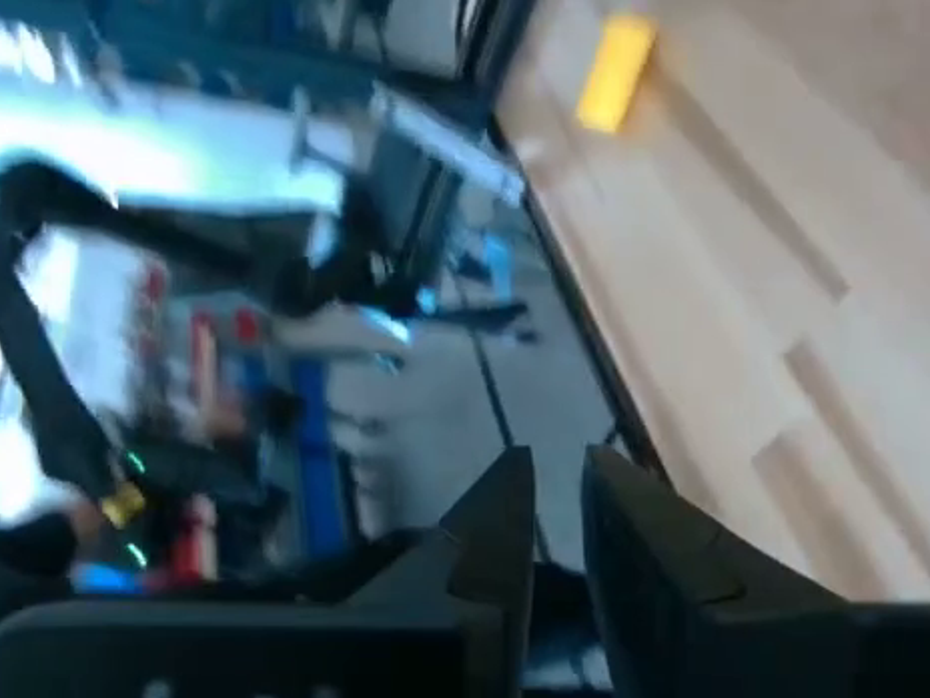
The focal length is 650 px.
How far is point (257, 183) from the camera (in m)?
3.686
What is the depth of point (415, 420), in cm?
309.0
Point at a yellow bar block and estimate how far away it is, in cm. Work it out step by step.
Location: (628, 43)
Edge pixels: (593, 65), (639, 80)
Size in pixels = sqrt((639 - 593)^2 + (80 - 65)^2) = 48 px
Real size: about 2.9 cm
Depth = focal length * real size / size in pixels = 650 * 2.9 / 48 = 39.3 cm
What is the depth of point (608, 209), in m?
0.419
